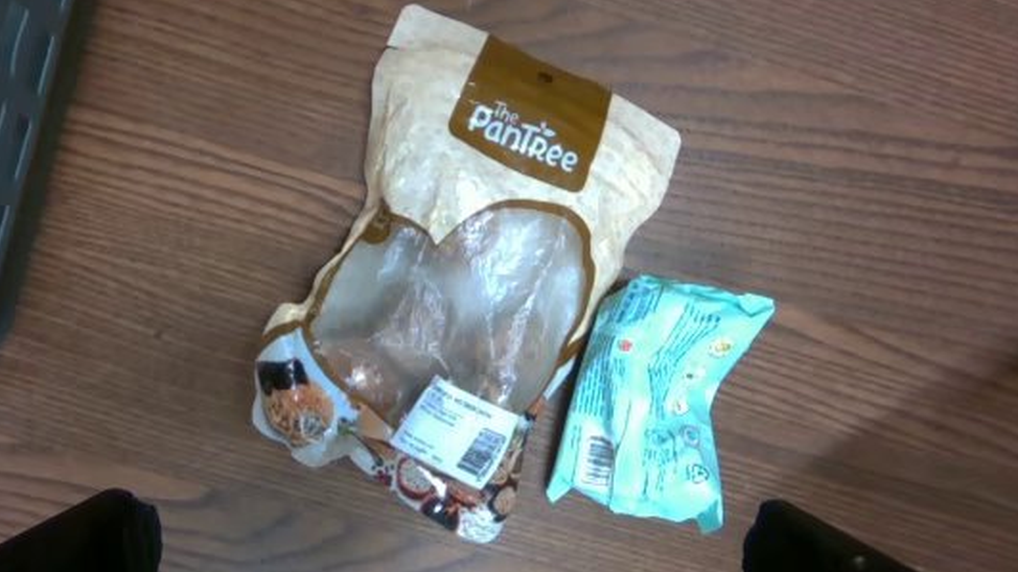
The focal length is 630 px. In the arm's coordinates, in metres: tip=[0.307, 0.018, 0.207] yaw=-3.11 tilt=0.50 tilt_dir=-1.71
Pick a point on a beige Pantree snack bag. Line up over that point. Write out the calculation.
Beige Pantree snack bag: at (413, 365)
Going straight down, the gripper lands at: (405, 397)
Offset right in the image: about 0.003 m
Offset up in the image: about 0.014 m
Image right, in the arm's axes = (cos(yaw), sin(yaw)) = (cos(-3.11), sin(-3.11)) = (-1.000, -0.032)
Image up, in the arm's axes = (-sin(yaw), cos(yaw)) = (0.032, -1.000)
Move = offset right * image right + offset up * image up = 0.003 * (-1.000, -0.032) + 0.014 * (0.032, -1.000) = (-0.003, -0.014) m
Goal = tip + move = (0.307, 0.018) + (-0.003, -0.014) = (0.304, 0.004) m
Distance to move = sqrt((-0.003)^2 + (-0.014)^2) = 0.014 m
Lined up already (within 0.02 m)? 0.014 < 0.02, so yes
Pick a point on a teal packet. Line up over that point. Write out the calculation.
Teal packet: at (677, 331)
Going straight down, the gripper lands at: (405, 397)
Offset right in the image: about 0.124 m
Offset up in the image: about 0.030 m
Image right, in the arm's axes = (cos(yaw), sin(yaw)) = (cos(-3.11), sin(-3.11)) = (-1.000, -0.032)
Image up, in the arm's axes = (-sin(yaw), cos(yaw)) = (0.032, -1.000)
Move = offset right * image right + offset up * image up = 0.124 * (-1.000, -0.032) + 0.030 * (0.032, -1.000) = (-0.123, -0.034) m
Goal = tip + move = (0.307, 0.018) + (-0.123, -0.034) = (0.184, -0.016) m
Distance to move = sqrt((-0.123)^2 + (-0.034)^2) = 0.128 m
Lined up already (within 0.02 m)? 0.128 >= 0.02, so no
